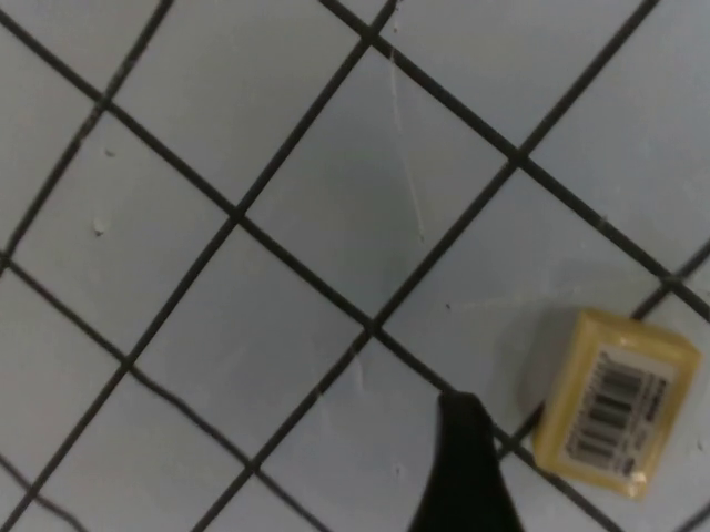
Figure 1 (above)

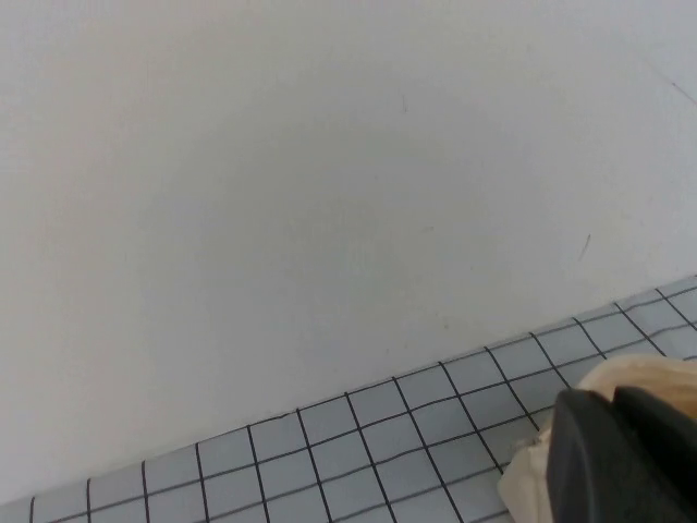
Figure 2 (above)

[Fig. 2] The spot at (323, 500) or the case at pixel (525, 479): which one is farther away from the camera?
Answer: the spot at (323, 500)
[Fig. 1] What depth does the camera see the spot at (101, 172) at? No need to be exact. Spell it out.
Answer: one hundred seventy-nine millimetres
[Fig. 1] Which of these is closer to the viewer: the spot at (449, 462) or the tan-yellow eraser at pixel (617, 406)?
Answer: the spot at (449, 462)
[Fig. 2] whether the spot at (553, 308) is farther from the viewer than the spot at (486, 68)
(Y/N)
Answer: Y
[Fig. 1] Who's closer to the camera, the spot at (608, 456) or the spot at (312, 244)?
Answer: the spot at (608, 456)
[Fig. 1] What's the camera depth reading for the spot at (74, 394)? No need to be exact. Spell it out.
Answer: one hundred ninety-five millimetres
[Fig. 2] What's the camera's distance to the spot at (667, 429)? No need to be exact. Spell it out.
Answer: ninety-three millimetres
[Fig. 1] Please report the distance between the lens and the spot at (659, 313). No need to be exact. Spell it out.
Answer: one hundred fifty-four millimetres
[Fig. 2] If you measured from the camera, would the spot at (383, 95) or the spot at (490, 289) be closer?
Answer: the spot at (383, 95)
